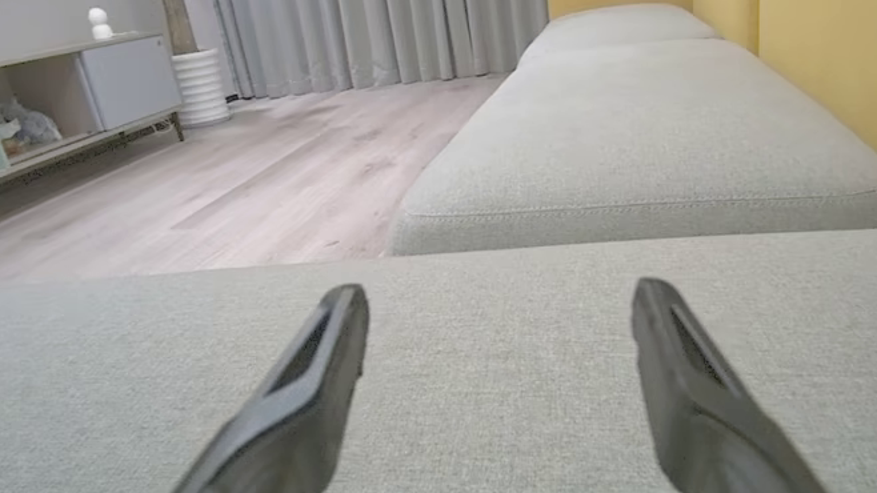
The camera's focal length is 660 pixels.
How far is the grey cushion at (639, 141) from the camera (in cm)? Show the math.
True span ≈ 50.1 cm
Edges: (440, 153), (847, 129)
Span in pixels = √((847 − 440)² + (153 − 129)²) = 408 px
Depth = focal length × true span ÷ span in pixels = 660 × 50.1 ÷ 408 = 81.0 cm
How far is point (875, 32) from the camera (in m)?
0.813
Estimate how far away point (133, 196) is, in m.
2.290
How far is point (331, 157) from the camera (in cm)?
244.8
